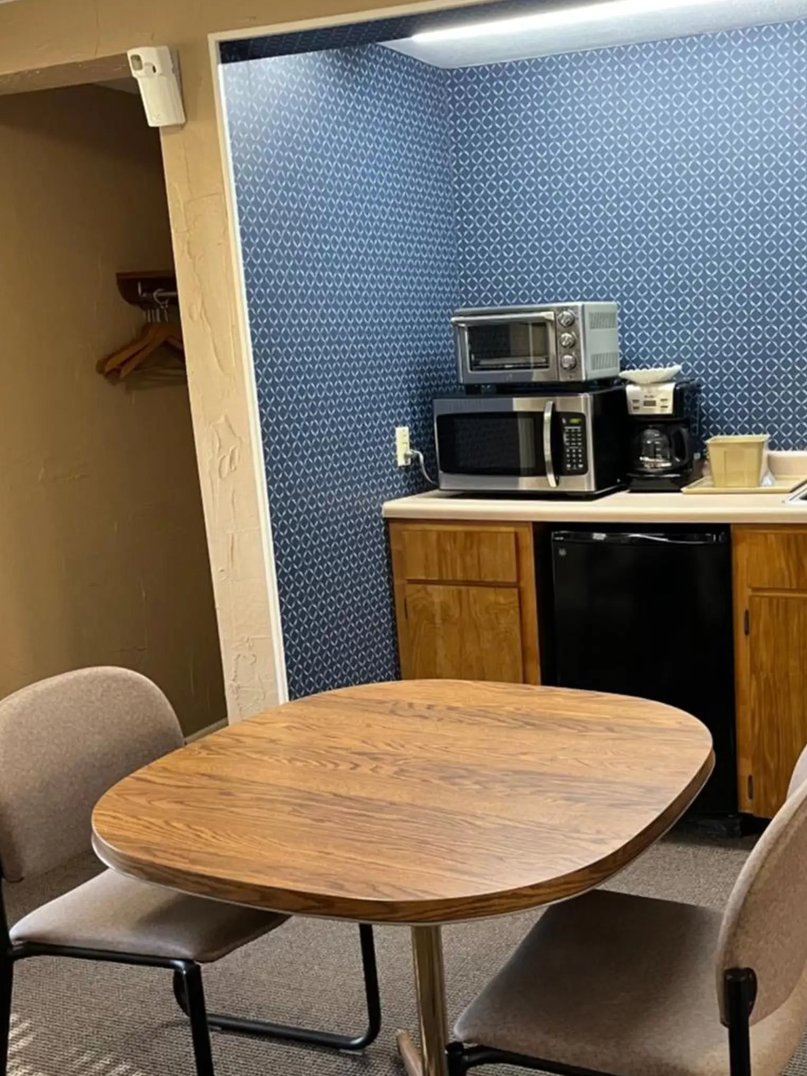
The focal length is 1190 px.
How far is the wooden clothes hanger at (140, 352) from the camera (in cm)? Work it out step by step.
Opposite edges: (96, 365), (184, 349)
True size ≈ 29.3 cm
Size in pixels = √((184 - 96)² + (365 - 349)²) = 89 px
Depth = focal length · true size / size in pixels = 1190 · 29.3 / 89 = 391.8 cm
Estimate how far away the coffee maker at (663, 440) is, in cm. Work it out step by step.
Opposite edges: (663, 382), (665, 490)
True size ≈ 33.3 cm
Size in pixels = √((665 - 663)² + (490 - 382)²) = 108 px
Depth = focal length · true size / size in pixels = 1190 · 33.3 / 108 = 366.9 cm
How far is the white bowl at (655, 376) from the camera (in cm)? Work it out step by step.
Opposite edges: (620, 377), (682, 371)
True size ≈ 18.8 cm
Size in pixels = √((682 - 620)² + (377 - 371)²) = 62 px
Depth = focal length · true size / size in pixels = 1190 · 18.8 / 62 = 360.8 cm
